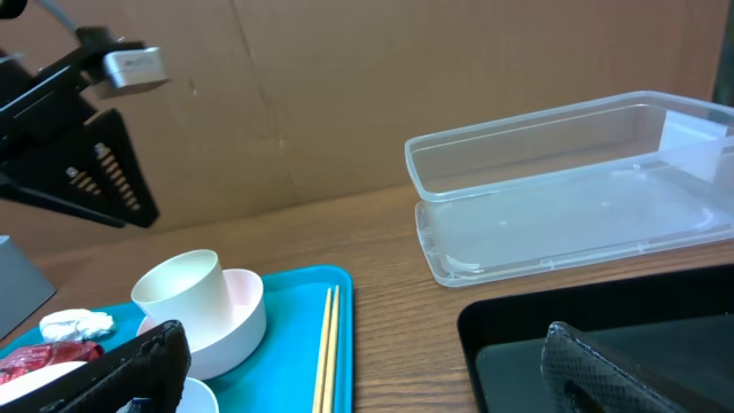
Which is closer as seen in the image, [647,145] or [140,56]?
[140,56]

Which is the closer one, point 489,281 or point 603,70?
point 489,281

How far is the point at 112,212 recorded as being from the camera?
0.25 metres

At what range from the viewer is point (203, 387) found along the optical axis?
26.2 cm

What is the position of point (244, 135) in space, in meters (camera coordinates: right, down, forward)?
(-0.192, -0.112, 0.601)

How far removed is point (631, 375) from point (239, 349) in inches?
12.75

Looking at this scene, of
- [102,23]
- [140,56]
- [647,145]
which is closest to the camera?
[140,56]

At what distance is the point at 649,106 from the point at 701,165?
168mm

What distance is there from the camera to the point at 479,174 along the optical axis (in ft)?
1.67

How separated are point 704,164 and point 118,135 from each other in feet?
1.55

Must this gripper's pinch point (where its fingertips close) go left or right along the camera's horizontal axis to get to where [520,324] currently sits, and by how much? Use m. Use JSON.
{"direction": "right", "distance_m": 0.125}

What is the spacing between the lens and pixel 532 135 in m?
0.49

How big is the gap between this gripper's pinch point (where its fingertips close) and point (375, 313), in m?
0.29

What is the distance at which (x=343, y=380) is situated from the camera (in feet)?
0.97

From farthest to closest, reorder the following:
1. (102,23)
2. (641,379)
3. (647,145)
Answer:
(102,23), (647,145), (641,379)

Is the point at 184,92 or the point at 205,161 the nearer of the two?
the point at 184,92

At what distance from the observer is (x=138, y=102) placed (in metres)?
0.57

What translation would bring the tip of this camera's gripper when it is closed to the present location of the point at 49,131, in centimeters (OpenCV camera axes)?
(-17.8, -7.7, 11.5)

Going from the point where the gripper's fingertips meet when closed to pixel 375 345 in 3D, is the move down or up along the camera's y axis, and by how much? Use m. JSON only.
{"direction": "down", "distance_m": 0.092}

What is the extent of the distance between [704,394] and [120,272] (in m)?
0.68

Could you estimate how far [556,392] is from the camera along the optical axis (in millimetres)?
88

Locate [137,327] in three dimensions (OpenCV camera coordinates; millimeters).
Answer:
(-264, 142, 429)

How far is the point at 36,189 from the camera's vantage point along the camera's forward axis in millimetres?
214

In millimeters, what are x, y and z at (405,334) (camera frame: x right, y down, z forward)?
(38, 118, 339)

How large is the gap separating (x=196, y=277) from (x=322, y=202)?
0.32 metres

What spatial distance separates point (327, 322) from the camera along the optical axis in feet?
1.19

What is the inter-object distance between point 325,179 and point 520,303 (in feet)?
1.35
